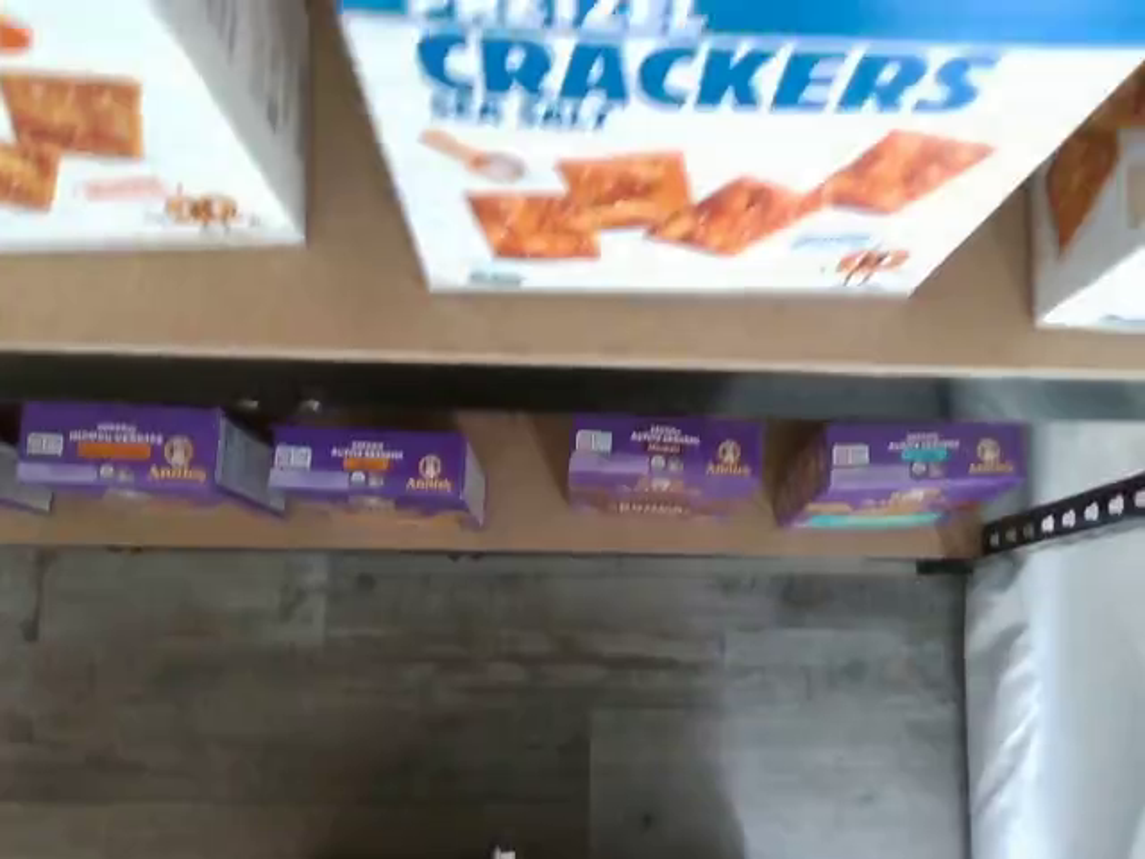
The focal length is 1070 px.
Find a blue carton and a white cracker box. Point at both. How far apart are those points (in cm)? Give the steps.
Blue carton: at (718, 161), depth ≈ 23.0 cm
White cracker box: at (1088, 224), depth ≈ 28.4 cm
Gap in the image plane ≈ 10.3 cm
Depth gap = 28.4 − 23.0 = 5.4 cm
Distance = √(gap in the image plane² + depth gap²) = √(10.3² + 5.4²) = 11.6 cm
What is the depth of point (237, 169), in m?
0.27
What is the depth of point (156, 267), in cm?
31.8
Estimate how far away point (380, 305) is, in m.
0.32
